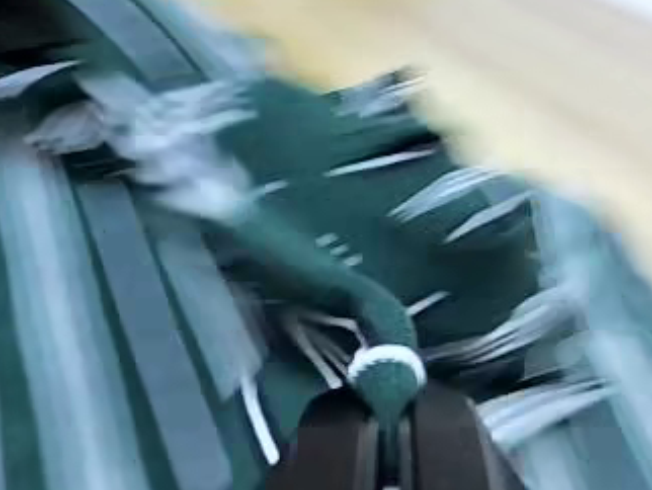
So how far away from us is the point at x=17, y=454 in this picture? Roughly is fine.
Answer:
11 centimetres
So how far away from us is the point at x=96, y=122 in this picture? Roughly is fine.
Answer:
20 centimetres
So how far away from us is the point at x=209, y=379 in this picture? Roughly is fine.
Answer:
14 centimetres
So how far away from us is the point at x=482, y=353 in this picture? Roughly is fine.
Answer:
15 centimetres
